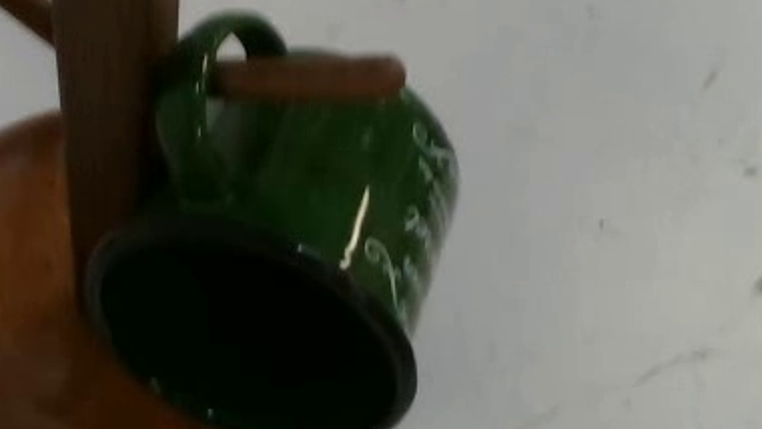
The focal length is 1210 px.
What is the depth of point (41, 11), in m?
0.284
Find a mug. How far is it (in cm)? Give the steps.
Position in the image: (261, 289)
Opposite edges: (152, 190), (425, 291)
Size in pixels = √((425 − 152)² + (291 − 190)²) = 291 px
Physical size ≈ 7.4 cm
Depth = focal length × physical size ÷ size in pixels = 1210 × 7.4 ÷ 291 = 30.8 cm
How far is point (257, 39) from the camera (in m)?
0.302
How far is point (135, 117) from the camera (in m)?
0.295
